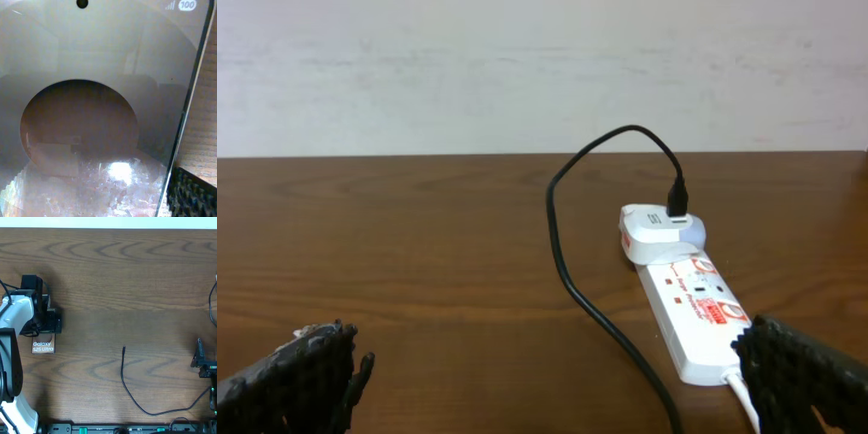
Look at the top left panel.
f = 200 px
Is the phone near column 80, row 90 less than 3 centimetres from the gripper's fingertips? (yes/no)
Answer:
No
